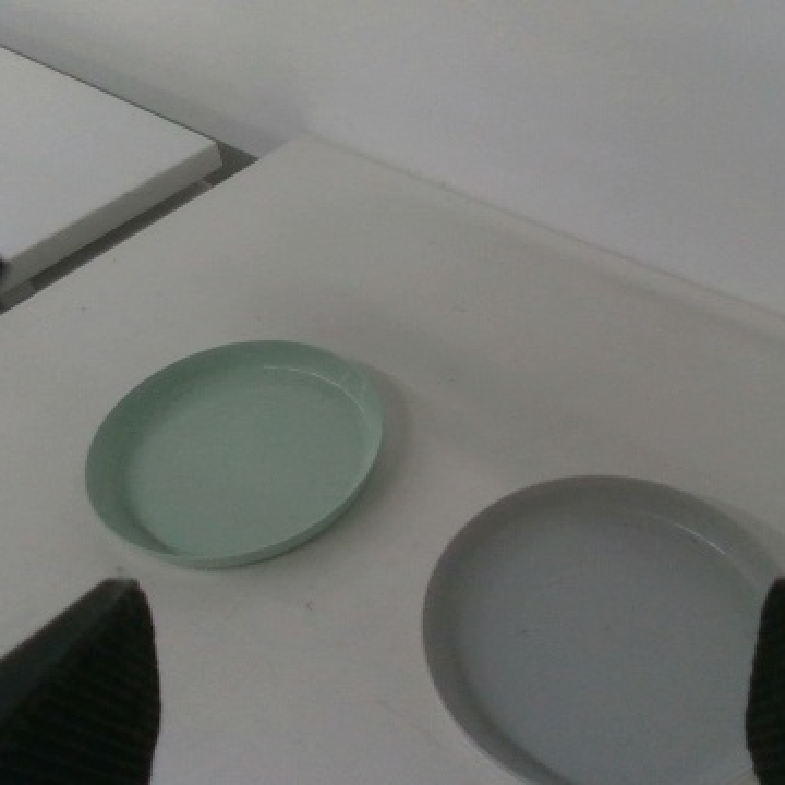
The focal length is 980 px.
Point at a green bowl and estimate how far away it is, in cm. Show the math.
Location: (240, 454)
Endpoints: (92, 503), (380, 407)
Size in the image = √((380 − 92)² + (503 − 407)²) = 304 px
Physical size ≈ 18.4 cm
Depth = focal length × physical size / size in the image = 980 × 18.4 / 304 = 59.3 cm
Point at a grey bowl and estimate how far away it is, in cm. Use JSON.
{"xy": [611, 622], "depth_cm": 51.3}
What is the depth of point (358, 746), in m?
0.483
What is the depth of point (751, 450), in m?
0.584
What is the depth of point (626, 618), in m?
0.514
